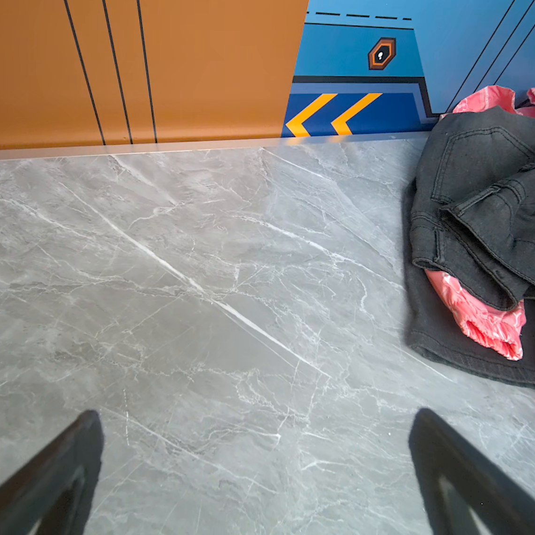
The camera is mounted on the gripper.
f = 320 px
**Question:** Is the horizontal gap from the dark grey garment at <526, 198> to the right edge bigger than half the image width?
**Answer:** no

**Question:** Compared with the spot now at the image centre, does the dark grey garment at <526, 198> slip out of the picture later or earlier when the camera turns left?
**Answer:** earlier

